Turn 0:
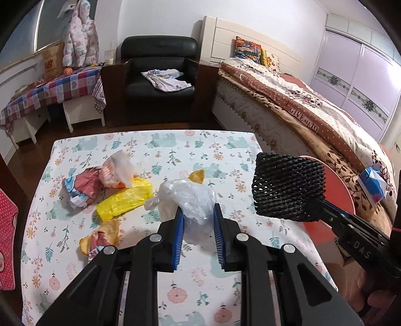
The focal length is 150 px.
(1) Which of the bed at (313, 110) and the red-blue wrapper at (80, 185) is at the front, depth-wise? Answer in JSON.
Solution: {"result": "red-blue wrapper"}
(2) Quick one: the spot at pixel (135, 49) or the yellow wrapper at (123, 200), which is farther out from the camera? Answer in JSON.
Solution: {"result": "spot at pixel (135, 49)"}
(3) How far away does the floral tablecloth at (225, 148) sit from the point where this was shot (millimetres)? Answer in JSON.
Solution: {"result_mm": 345}
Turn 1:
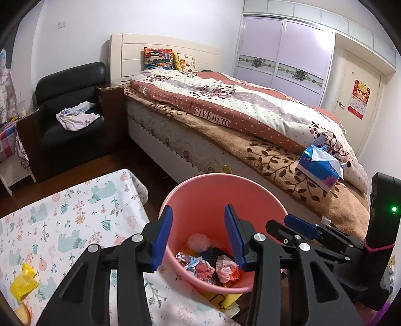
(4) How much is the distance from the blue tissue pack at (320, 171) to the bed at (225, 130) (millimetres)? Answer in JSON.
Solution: {"result_mm": 351}
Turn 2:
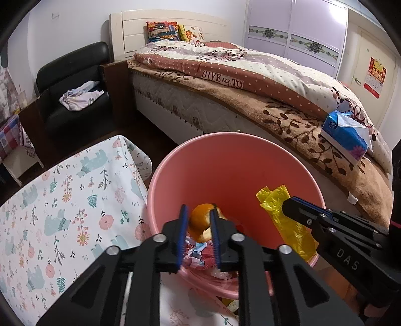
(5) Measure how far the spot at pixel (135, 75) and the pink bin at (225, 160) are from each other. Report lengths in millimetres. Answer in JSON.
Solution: {"result_mm": 1006}
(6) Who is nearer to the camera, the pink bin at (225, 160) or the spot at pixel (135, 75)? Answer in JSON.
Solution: {"result": "pink bin at (225, 160)"}
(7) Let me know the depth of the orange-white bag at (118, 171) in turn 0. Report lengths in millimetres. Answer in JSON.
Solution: {"result_mm": 182}
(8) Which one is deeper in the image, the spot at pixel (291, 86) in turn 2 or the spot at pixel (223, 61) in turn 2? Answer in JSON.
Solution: {"result": "spot at pixel (223, 61) in turn 2"}
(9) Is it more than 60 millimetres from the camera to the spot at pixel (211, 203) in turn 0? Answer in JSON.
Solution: {"result": true}
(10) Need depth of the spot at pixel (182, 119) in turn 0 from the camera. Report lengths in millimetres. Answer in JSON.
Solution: {"result_mm": 1264}
